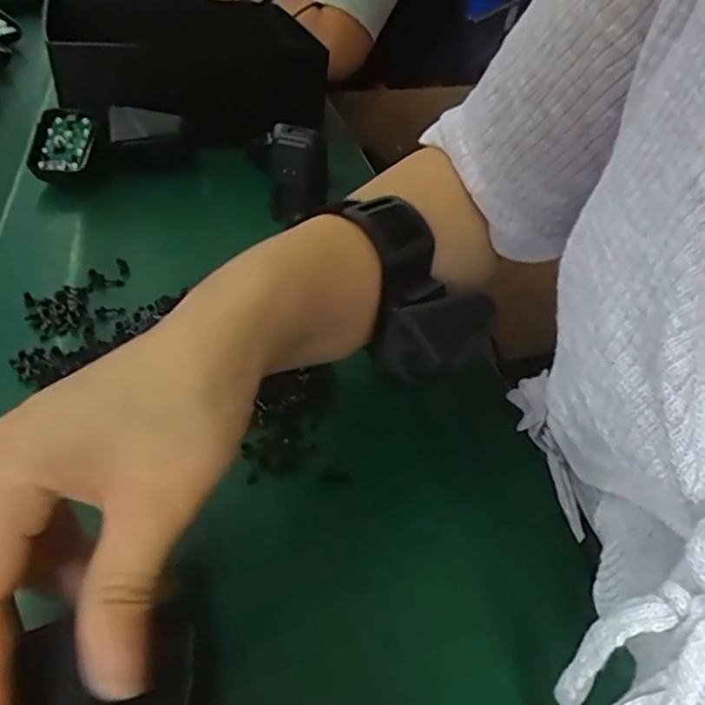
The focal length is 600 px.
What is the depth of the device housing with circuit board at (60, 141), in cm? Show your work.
Edge pixels: (60, 108), (60, 184)
Real size ≈ 5.9 cm
Apparent size = 184 - 108 = 76 px
Depth = focal length × real size / apparent size = 600 × 5.9 / 76 = 46.6 cm
